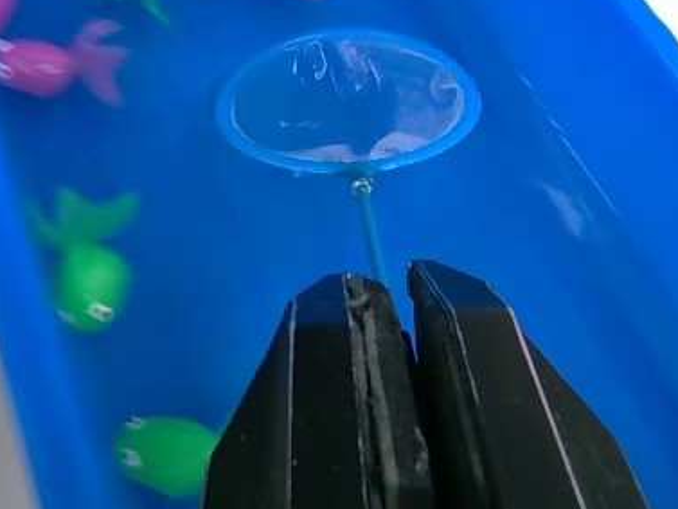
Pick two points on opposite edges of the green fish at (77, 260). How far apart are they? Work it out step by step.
True span ≈ 3.6 cm
Opposite edges: (72, 327), (83, 199)
Span in pixels = √((83 - 72)² + (327 - 199)²) = 128 px
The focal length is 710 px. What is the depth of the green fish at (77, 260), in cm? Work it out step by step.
Depth = focal length · true span / span in pixels = 710 · 3.6 / 128 = 20.0 cm
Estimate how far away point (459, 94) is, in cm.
19.6
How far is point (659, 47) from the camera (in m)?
0.202
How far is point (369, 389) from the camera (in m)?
0.066
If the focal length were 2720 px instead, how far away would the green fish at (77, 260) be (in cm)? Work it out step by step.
Depth = focal length · true span / span in pixels = 2720 · 3.6 / 128 = 76.5 cm
